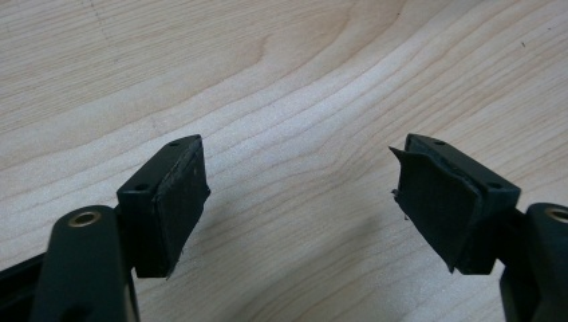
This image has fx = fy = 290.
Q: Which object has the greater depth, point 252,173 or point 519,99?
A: point 519,99
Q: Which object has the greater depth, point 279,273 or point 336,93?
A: point 336,93
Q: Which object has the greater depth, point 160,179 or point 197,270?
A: point 197,270
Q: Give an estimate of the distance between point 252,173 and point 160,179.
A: 1.9 inches
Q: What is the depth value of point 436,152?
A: 3.3 inches
